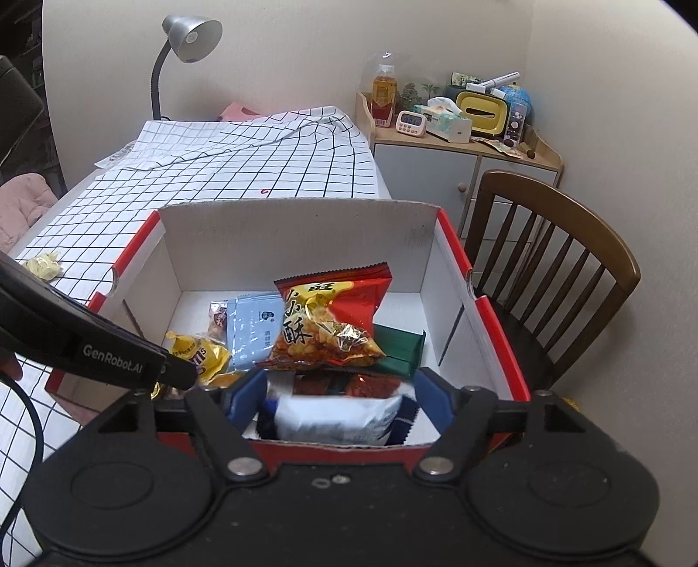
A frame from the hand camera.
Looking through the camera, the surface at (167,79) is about 81.0 cm away.
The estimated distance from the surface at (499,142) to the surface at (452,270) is 86.7 cm.
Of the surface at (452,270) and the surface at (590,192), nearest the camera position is the surface at (452,270).
